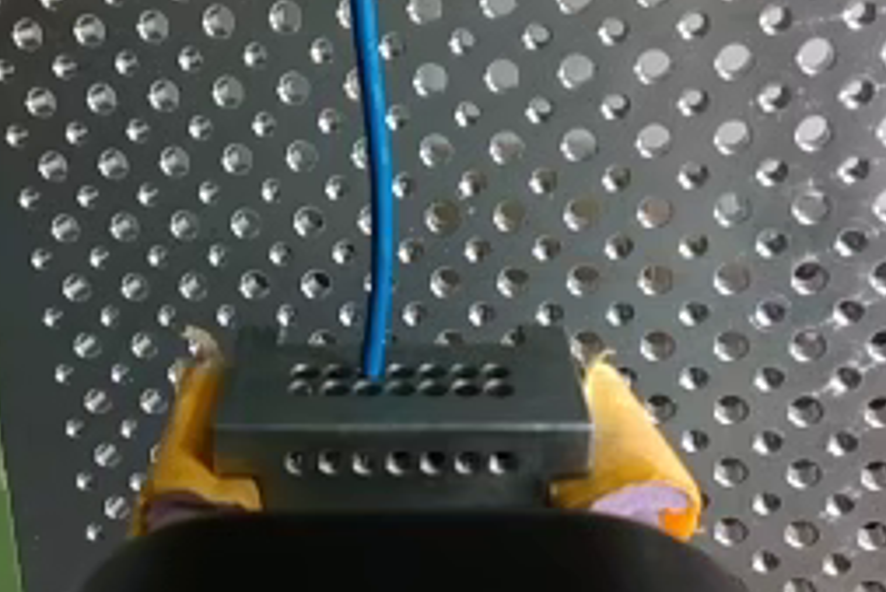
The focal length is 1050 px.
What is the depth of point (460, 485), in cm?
11.6
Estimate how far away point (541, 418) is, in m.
0.114
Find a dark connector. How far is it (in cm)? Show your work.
Pixel: (404, 394)
Edge pixels: (215, 420), (590, 420)
Apparent size = 590 − 215 = 375 px
Real size ≈ 4.1 cm
Depth = focal length × real size ÷ apparent size = 1050 × 4.1 ÷ 375 = 11.5 cm
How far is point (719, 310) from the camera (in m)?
0.297
